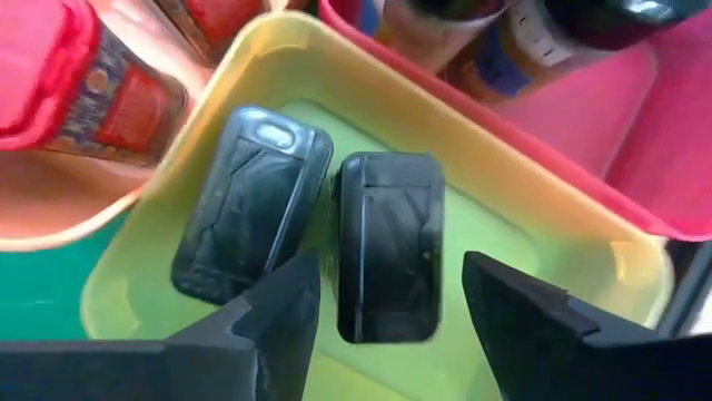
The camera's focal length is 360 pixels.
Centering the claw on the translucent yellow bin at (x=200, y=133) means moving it 6.4 cm left and 3.5 cm up.
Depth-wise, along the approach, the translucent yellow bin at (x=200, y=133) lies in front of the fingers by 2.3 cm.
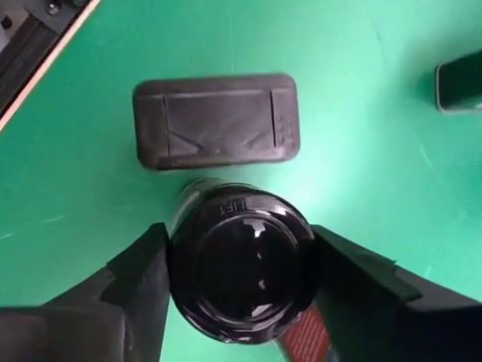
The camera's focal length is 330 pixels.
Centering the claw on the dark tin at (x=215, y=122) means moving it 0.9 cm left and 3.7 cm up.
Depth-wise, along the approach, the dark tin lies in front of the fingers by 0.9 cm.
